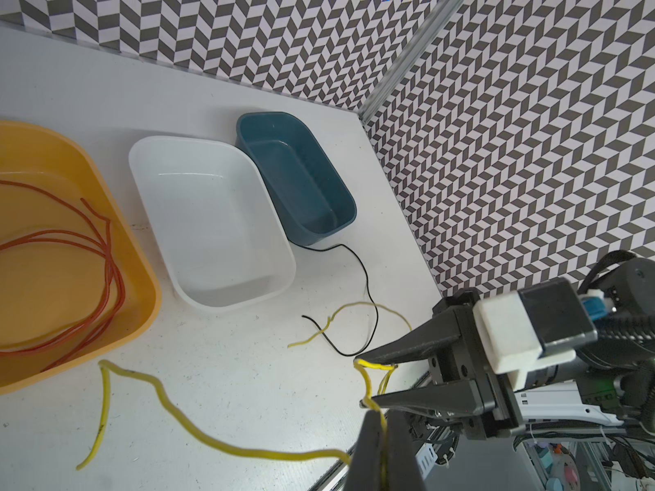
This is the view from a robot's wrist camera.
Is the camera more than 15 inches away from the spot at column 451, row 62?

yes

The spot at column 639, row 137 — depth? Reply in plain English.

The depth of the spot at column 639, row 137 is 17.3 inches.

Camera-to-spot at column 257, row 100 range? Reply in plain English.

Measured from the camera, the spot at column 257, row 100 is 28.6 inches away.

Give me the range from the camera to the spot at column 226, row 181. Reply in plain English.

Seen from the camera, the spot at column 226, row 181 lies at a depth of 21.4 inches.

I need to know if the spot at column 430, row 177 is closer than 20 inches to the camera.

no

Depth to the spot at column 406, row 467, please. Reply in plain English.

The camera's distance to the spot at column 406, row 467 comes out to 2.4 inches.

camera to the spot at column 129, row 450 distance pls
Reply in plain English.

In camera coordinates, the spot at column 129, row 450 has a depth of 13.0 inches.

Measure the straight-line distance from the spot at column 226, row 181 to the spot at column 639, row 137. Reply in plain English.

The distance of the spot at column 226, row 181 from the spot at column 639, row 137 is about 30.6 inches.

